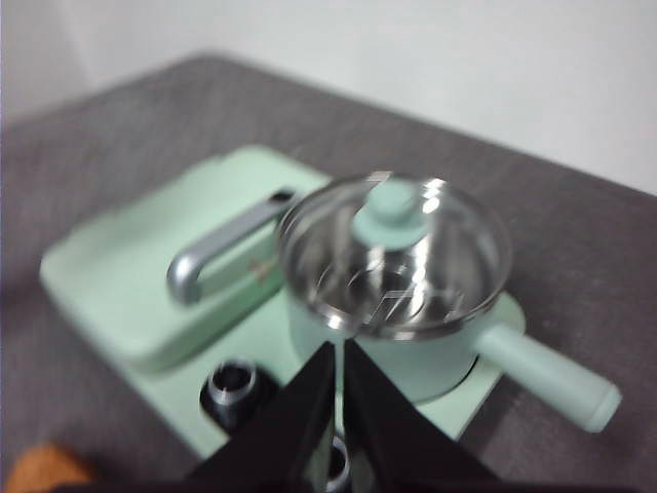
which way to nudge the arm for the lid at [373, 274], left or right
Tell me briefly. The lid at [373, 274] lies to the gripper's right.
Along the approach direction, how far is the lid at [373, 274] past the fingertips (centimetres)? Answer in a sentence. Counting only the direction the gripper points, the lid at [373, 274] is ahead of the jaw tips by 24.2 cm.
